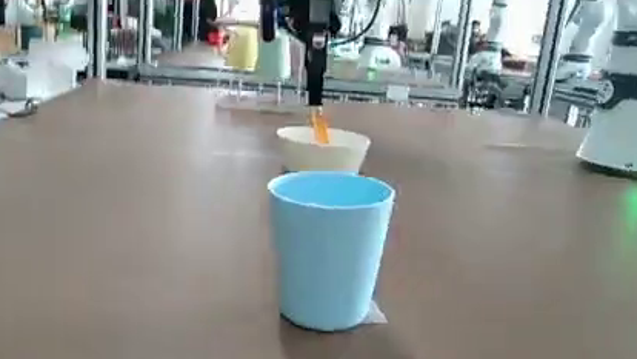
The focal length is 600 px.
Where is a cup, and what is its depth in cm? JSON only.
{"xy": [330, 251], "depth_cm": 34.0}
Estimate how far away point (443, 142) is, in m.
1.048
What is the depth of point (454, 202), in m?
0.679
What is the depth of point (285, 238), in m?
0.349
